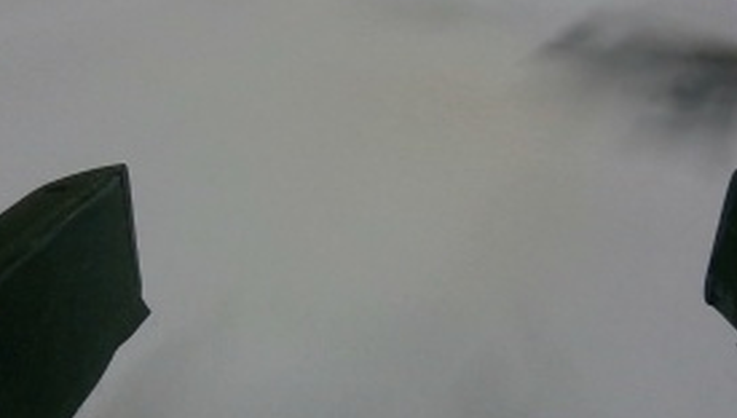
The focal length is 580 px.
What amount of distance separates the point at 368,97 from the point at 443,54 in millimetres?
80

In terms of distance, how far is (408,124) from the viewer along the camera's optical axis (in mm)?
295

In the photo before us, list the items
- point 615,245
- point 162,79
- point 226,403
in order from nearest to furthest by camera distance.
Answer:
1. point 226,403
2. point 615,245
3. point 162,79

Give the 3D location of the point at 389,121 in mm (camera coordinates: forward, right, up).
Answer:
(296, 11, 45)

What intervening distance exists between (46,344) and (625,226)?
0.236 m

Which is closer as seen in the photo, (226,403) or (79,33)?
(226,403)

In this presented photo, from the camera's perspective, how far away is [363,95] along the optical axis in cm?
31.3

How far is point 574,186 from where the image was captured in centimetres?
27.1

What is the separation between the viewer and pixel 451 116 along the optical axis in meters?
0.306

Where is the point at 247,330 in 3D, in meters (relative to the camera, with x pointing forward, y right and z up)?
(0.189, -0.039, -0.039)

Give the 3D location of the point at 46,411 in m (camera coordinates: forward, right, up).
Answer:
(0.070, -0.038, -0.024)

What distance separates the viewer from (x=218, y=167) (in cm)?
25.0

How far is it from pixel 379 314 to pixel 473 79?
7.50 inches

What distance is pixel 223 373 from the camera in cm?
17.6

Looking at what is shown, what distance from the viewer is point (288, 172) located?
254 millimetres

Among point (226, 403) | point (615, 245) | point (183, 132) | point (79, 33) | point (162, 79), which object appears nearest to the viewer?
point (226, 403)

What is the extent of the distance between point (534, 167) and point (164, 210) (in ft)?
0.554

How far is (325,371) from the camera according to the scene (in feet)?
0.595

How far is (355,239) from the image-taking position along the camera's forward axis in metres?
0.226

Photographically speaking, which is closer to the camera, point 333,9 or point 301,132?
point 301,132

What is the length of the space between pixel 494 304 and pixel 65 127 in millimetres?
202

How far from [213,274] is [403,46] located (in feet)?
0.716

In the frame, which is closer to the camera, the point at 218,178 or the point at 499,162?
the point at 218,178
